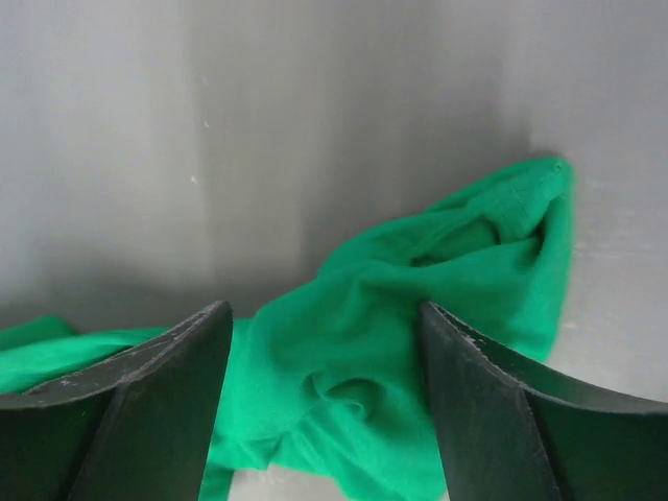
**Question:** Which is farther from the spot the photo was taken from, pixel (249, 406) or pixel (34, 136)? Answer in a sentence.
**Answer:** For pixel (249, 406) versus pixel (34, 136), the deeper object is pixel (34, 136).

**Question:** Which is closer to the camera if you compare pixel (100, 76) and pixel (385, 119)? Answer in a sentence.
**Answer:** Pixel (100, 76) and pixel (385, 119) differ in depth, and the closer of them is pixel (385, 119).

**Question:** What is the depth value of pixel (599, 205)? Answer in a sentence.
**Answer:** As far as I can tell, pixel (599, 205) is 6.1in from the camera.

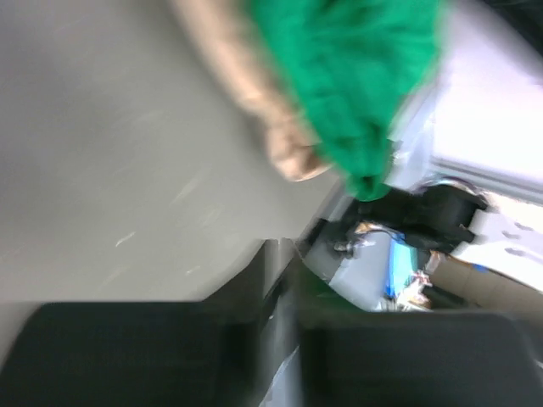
**Question:** Which is farther from the spot the photo was taken from, pixel (310, 61) or pixel (467, 58)? Answer in a sentence.
**Answer:** For pixel (310, 61) versus pixel (467, 58), the deeper object is pixel (467, 58).

**Question:** Which is closer to the camera if you compare pixel (415, 204) and pixel (316, 297)? Answer in a sentence.
**Answer:** Pixel (415, 204) and pixel (316, 297) differ in depth, and the closer of them is pixel (316, 297).

**Question:** What is the depth value of pixel (58, 196)? Answer in a sentence.
**Answer:** As far as I can tell, pixel (58, 196) is 6.6in from the camera.

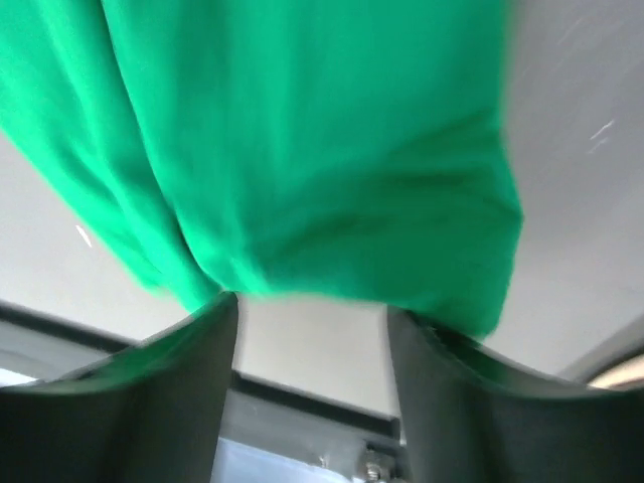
**Question:** Which is farther from the spot the photo was taken from, pixel (374, 219) or pixel (355, 357)? Answer in a sentence.
**Answer:** For pixel (374, 219) versus pixel (355, 357), the deeper object is pixel (355, 357).

**Question:** Which is closer to the camera if you compare pixel (42, 318) and pixel (306, 196)? Answer in a sentence.
**Answer:** Pixel (42, 318) and pixel (306, 196) differ in depth, and the closer of them is pixel (306, 196).

**Question:** What is the depth value of pixel (327, 328)? Answer in a sentence.
**Answer:** As far as I can tell, pixel (327, 328) is 9.1in from the camera.

